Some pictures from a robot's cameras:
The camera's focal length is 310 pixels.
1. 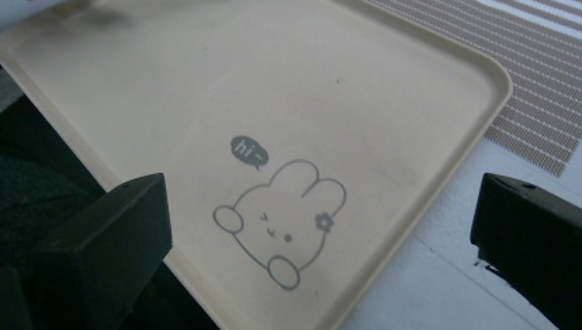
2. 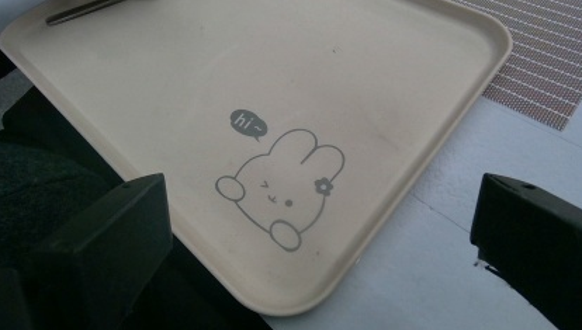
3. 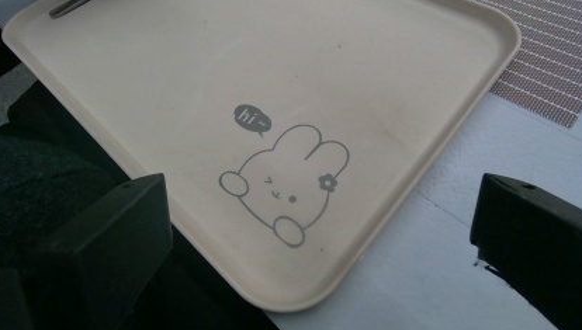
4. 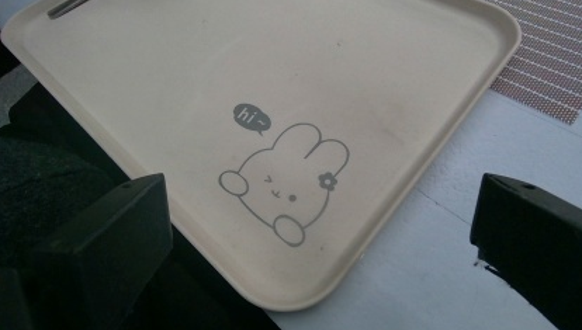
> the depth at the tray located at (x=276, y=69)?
23.6 centimetres
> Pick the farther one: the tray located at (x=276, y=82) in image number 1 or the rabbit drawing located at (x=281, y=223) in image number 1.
the tray
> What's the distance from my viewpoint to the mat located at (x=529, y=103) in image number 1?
22.9 centimetres
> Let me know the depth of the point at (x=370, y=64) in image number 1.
25.3 centimetres
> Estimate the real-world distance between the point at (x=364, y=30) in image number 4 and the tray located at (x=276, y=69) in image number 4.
7.9 centimetres
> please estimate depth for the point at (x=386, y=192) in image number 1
19.4 centimetres
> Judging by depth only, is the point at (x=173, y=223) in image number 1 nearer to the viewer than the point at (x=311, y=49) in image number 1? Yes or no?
yes
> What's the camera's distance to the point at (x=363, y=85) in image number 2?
22.5 centimetres
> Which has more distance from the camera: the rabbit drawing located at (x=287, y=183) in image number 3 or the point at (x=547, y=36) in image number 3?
the point at (x=547, y=36) in image number 3
